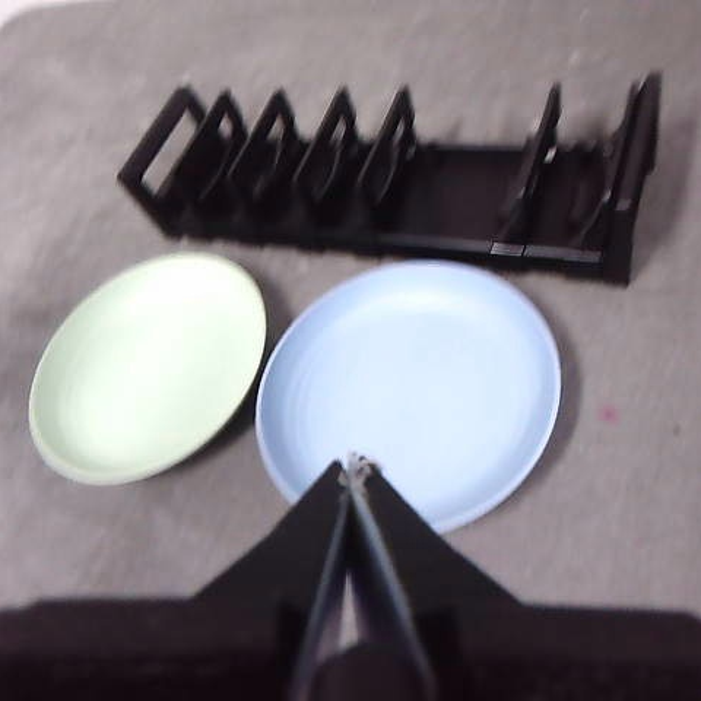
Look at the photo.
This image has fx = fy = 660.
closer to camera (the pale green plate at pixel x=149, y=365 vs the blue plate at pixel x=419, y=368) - the blue plate
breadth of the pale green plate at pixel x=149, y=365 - 20.0 cm
